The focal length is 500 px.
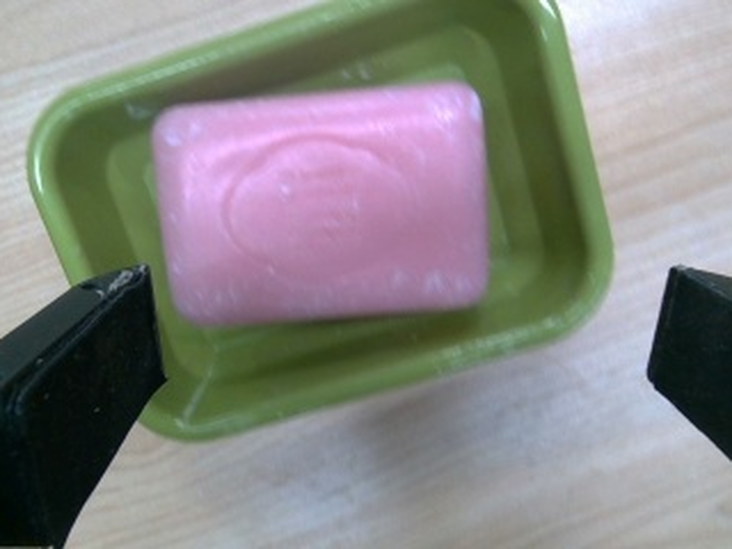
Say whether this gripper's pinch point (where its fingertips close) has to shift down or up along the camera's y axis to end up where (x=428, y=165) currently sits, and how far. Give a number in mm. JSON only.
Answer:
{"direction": "up", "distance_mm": 25}

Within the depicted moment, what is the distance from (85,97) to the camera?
0.11m

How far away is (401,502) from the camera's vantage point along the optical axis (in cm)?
17.0

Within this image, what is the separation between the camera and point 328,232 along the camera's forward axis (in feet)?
0.35

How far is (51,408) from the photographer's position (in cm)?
6.2

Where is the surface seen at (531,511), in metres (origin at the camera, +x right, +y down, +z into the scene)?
(0.057, 0.082, 0.171)

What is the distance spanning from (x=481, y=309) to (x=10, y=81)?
0.501 feet

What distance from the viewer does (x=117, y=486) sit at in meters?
0.17

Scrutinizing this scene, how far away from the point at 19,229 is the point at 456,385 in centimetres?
14.7

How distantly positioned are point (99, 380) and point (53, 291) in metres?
0.10

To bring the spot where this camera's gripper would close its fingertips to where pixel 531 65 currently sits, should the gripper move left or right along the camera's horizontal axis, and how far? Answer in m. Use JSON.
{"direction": "right", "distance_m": 0.031}

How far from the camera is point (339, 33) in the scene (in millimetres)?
113

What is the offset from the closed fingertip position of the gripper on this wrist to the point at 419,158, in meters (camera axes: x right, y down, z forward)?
(0.004, -0.026, -0.007)

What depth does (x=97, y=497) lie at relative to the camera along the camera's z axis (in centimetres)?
16.9

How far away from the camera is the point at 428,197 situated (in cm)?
10.5

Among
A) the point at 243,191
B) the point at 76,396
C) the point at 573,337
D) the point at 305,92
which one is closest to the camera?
the point at 76,396

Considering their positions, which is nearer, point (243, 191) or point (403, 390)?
point (243, 191)

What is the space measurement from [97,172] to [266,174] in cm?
5.3

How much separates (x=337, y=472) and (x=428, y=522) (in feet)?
0.12

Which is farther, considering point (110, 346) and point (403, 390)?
point (403, 390)

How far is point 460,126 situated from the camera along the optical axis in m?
0.10

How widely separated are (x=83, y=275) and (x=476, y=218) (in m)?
0.09

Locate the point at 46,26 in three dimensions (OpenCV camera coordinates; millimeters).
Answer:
(-93, -73, 141)

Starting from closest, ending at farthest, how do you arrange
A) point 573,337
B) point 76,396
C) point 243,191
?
point 76,396, point 243,191, point 573,337

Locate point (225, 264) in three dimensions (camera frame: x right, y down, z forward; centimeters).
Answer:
(-3.1, -0.2, 10.8)

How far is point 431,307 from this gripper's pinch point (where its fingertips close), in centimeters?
1.0

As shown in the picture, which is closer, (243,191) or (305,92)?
(243,191)
